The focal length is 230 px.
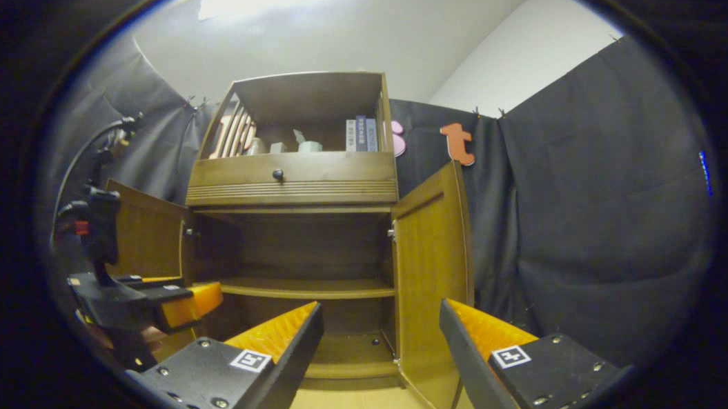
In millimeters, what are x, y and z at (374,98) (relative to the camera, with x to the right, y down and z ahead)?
(36, -506, 828)

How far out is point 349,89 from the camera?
30.32 inches

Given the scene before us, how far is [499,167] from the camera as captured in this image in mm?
1067

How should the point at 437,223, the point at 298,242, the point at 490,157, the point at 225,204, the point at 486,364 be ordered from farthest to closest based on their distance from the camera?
1. the point at 490,157
2. the point at 298,242
3. the point at 225,204
4. the point at 437,223
5. the point at 486,364

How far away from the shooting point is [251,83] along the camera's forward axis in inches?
25.65

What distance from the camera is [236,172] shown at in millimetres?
482

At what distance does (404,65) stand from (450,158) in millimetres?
1971

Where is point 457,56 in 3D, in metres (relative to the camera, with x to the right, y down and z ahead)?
(1.073, -2.043, 1.910)

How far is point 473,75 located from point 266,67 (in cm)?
230.5

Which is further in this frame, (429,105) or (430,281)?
(429,105)

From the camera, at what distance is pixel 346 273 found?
790mm

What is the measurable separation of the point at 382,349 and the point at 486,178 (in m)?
1.05

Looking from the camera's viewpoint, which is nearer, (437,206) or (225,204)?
(437,206)

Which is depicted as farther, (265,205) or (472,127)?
(472,127)

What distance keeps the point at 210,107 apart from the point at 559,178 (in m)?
1.84

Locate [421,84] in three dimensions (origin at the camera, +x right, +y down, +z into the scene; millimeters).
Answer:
(734, -1847, 2498)

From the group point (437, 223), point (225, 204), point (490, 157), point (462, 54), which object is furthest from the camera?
point (462, 54)

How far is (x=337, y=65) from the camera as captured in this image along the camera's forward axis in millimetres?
2117

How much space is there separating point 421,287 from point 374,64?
2.73 meters

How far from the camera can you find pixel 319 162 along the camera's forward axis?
52.8cm

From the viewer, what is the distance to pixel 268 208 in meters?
0.49

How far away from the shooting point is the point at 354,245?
821mm
